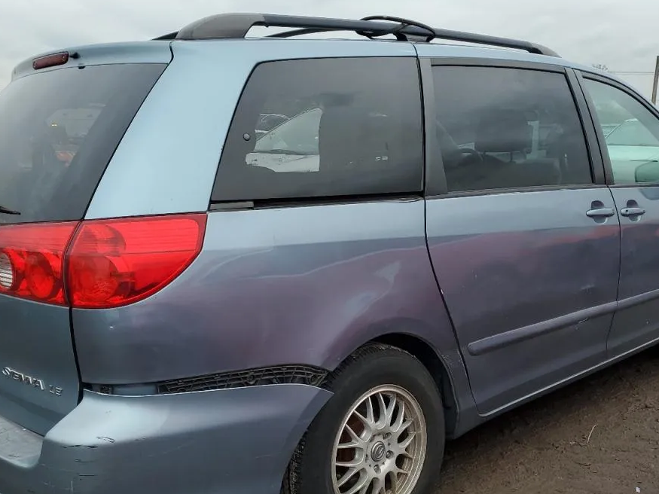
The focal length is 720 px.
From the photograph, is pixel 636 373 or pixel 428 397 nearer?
pixel 428 397

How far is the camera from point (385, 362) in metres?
2.43

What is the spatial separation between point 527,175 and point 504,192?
0.23 metres

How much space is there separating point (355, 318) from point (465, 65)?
1.29 m

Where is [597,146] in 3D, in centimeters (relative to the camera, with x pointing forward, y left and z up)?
(354, -130, 49)

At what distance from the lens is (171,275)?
1.95 metres

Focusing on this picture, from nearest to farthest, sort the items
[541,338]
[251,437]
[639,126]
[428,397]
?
[251,437] < [428,397] < [541,338] < [639,126]

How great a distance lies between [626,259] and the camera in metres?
3.55

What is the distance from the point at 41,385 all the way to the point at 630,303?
9.33 feet

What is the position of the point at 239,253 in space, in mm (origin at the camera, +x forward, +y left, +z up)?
(2057, 260, -19)

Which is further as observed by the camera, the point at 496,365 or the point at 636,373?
the point at 636,373

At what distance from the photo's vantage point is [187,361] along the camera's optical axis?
6.45ft

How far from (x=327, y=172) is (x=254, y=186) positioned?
0.31m

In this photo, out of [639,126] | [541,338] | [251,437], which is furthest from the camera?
[639,126]

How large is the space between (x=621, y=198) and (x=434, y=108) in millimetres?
1318

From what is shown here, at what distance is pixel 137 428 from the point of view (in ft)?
6.28

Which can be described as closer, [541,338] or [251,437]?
[251,437]

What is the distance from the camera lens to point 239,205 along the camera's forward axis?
2125 millimetres

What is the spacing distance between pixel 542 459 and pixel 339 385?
1.52 m

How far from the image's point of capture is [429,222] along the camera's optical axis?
2.61 meters

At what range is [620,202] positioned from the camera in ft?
11.6

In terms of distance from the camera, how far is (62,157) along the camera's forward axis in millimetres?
2146

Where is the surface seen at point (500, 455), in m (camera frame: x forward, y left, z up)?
(3.37, -0.81, -0.99)
